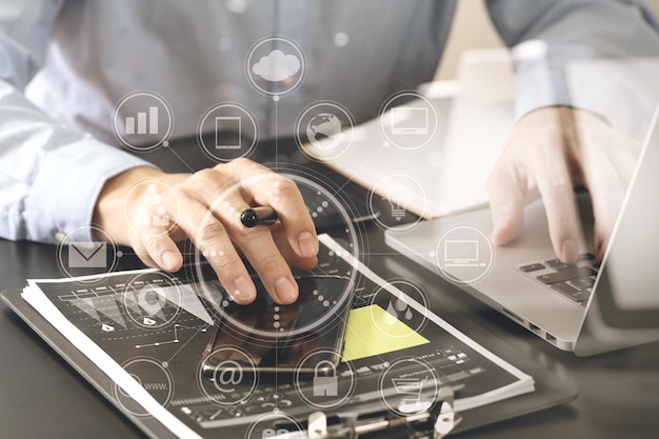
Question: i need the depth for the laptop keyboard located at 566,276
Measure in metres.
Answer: 0.666 m.

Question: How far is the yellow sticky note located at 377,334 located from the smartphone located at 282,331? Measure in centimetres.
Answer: 5.2 cm.

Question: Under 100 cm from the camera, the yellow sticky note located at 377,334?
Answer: Yes.

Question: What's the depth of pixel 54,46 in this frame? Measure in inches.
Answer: 31.1 in.

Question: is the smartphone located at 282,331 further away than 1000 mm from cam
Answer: No.

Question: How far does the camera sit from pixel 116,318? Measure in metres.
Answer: 0.626 m.

